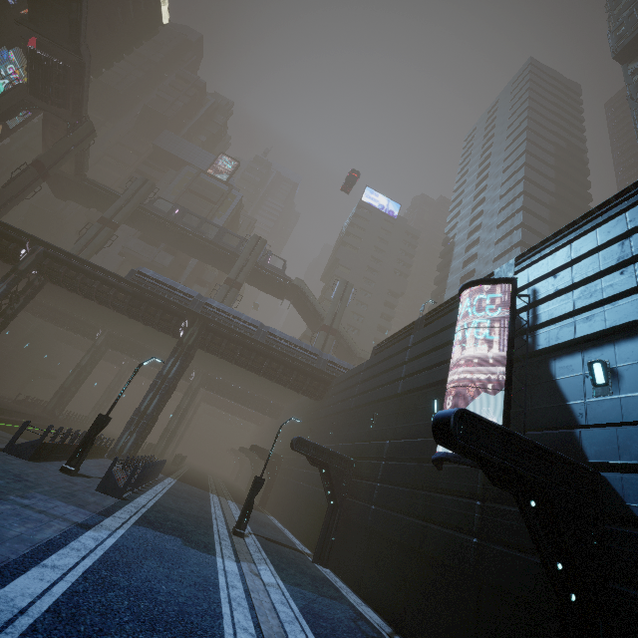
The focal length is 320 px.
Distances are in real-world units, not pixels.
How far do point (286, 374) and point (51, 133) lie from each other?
4189 centimetres

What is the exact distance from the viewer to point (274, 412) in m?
46.2

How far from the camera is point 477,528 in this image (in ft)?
28.5

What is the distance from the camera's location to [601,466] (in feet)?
21.9

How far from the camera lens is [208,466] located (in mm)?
74625

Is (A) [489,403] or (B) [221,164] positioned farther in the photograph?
(B) [221,164]

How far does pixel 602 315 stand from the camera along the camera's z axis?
26.4ft

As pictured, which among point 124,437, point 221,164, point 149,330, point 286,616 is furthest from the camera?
point 221,164

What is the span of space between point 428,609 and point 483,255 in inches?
1639

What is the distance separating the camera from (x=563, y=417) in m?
8.03

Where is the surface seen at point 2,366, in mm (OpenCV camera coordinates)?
(-46168, 6907, 46531)

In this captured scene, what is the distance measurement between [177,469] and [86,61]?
152 ft

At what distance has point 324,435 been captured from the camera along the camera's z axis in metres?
24.8

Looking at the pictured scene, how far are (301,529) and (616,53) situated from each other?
5395 cm

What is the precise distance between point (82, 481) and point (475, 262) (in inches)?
1808

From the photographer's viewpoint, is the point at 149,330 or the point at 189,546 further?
the point at 149,330

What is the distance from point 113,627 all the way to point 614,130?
378 feet

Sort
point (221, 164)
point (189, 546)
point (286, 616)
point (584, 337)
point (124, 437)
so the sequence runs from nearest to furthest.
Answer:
point (286, 616) < point (584, 337) < point (189, 546) < point (124, 437) < point (221, 164)

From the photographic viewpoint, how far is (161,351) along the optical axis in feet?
144

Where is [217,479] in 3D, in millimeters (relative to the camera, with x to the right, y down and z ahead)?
(-14442, 22979, 45531)

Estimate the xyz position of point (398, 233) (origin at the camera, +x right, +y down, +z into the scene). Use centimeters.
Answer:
(1862, -2002, 7494)

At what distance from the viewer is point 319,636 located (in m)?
7.30

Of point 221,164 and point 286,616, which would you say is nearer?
point 286,616
